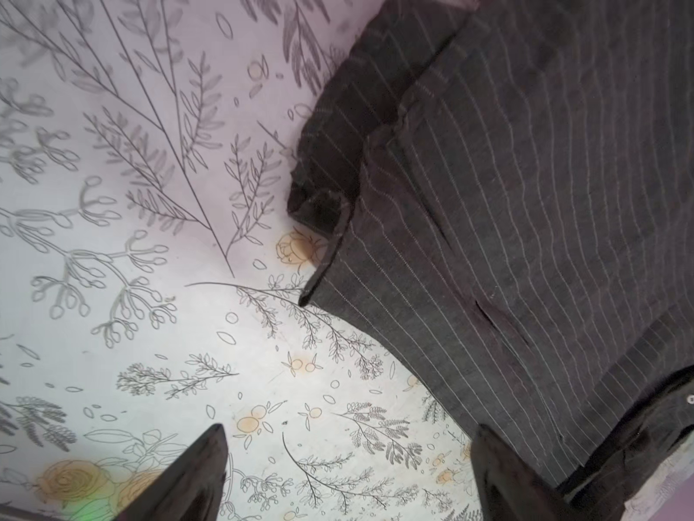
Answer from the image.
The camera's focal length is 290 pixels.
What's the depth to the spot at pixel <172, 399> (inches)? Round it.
It's about 6 inches away.
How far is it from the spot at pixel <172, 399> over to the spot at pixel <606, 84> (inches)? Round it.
I'd say 11 inches.
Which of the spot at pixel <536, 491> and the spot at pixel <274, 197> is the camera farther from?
Farther: the spot at pixel <274, 197>
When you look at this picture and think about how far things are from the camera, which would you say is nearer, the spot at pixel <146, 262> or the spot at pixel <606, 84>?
Closer: the spot at pixel <146, 262>
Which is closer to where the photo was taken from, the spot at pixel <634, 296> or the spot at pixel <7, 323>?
The spot at pixel <7, 323> is closest.
